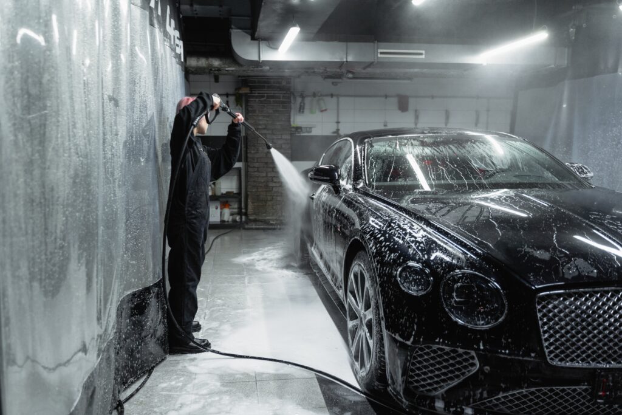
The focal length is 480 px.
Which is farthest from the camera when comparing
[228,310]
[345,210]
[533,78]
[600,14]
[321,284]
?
[533,78]

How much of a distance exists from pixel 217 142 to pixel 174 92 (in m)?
5.04

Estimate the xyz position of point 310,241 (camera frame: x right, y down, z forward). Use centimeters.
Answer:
(0, 32, 452)

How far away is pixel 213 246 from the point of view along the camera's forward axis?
6941mm

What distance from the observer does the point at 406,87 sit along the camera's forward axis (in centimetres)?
953

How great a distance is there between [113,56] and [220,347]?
1.93 metres

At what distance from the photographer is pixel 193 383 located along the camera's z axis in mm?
2709

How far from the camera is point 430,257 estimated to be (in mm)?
2018

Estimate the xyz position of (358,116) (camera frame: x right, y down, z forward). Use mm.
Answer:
(932, -1770, 9453)

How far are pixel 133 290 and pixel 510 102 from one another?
9.17 m

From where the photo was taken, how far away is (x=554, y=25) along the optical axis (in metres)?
7.60

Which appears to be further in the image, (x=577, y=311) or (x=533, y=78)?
(x=533, y=78)

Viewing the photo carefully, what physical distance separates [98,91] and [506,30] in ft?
23.7

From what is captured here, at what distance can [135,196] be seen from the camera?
260 centimetres

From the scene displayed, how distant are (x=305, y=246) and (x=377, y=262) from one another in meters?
2.93

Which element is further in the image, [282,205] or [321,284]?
[282,205]

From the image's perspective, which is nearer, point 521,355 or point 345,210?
point 521,355

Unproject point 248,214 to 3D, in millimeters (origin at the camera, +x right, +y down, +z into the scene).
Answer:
(-1174, 136, 9031)

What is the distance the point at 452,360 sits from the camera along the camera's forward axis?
1.84 metres

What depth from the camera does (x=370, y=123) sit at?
9.52 m

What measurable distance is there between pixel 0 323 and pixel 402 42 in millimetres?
7137

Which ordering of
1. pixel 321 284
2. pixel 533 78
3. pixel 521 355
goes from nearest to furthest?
1. pixel 521 355
2. pixel 321 284
3. pixel 533 78

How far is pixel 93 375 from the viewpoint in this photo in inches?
77.7
